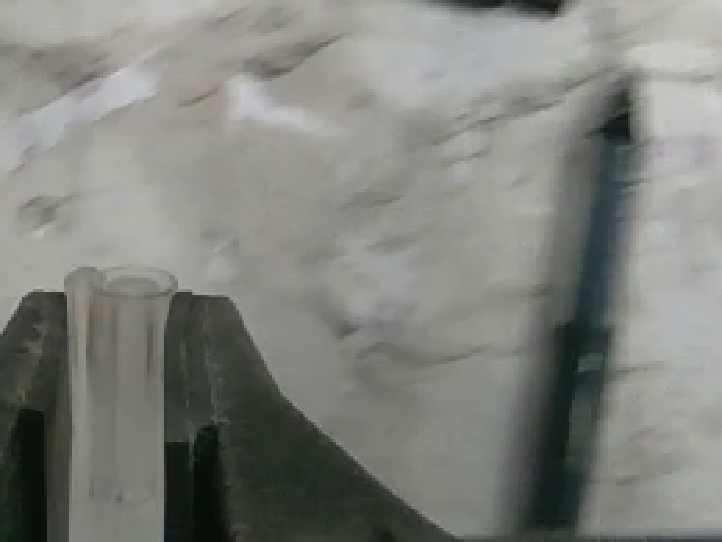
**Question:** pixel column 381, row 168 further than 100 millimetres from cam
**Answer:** Yes.

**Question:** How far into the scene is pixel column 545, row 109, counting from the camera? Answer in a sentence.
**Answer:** Its depth is about 192 millimetres.

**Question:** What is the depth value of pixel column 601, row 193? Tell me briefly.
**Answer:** Approximately 194 millimetres.

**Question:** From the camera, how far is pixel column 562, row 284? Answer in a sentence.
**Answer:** Pixel column 562, row 284 sits about 199 millimetres away.

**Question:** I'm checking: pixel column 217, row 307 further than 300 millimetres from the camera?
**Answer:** No.

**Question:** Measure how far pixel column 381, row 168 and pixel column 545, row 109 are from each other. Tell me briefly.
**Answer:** approx 27 millimetres

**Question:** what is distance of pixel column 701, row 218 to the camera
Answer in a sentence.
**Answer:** That's 198 millimetres.

